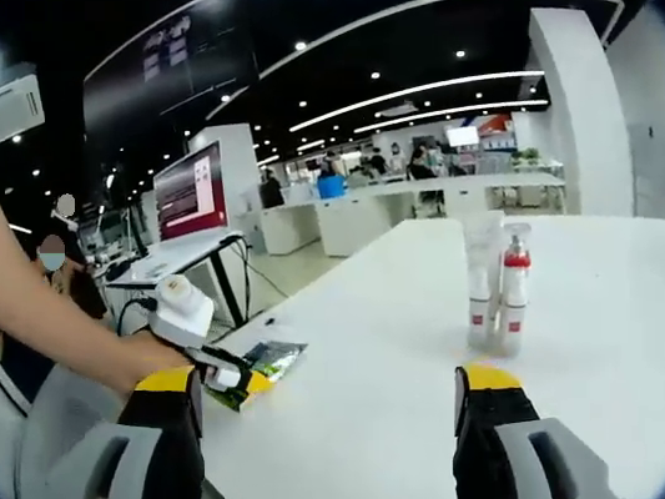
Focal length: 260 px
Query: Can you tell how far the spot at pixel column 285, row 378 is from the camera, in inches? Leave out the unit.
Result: 14.3
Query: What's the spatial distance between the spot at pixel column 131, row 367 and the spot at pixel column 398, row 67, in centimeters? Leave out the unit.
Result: 473.5
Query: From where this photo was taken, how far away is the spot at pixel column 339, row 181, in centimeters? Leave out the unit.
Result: 323.3
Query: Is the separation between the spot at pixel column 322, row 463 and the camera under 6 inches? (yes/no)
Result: no
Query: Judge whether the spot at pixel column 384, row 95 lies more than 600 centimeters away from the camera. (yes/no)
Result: no
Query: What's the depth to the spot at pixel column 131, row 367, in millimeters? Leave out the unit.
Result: 198
